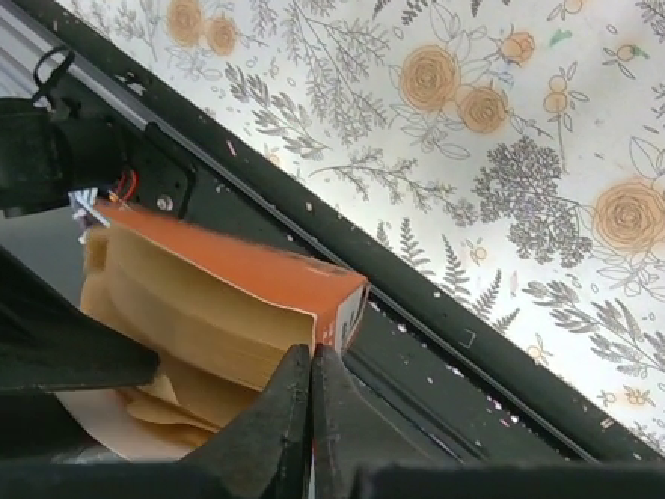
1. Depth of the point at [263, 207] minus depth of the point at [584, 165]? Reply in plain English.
Along the optical axis, the point at [263, 207] is offset behind the point at [584, 165] by 5.6 inches.
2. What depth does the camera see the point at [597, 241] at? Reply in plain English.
The point at [597, 241] appears at a camera distance of 13.8 inches.
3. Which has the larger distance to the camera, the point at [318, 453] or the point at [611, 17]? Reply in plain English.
When the point at [318, 453] and the point at [611, 17] are compared by camera distance, the farther is the point at [611, 17].
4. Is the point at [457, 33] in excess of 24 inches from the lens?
no
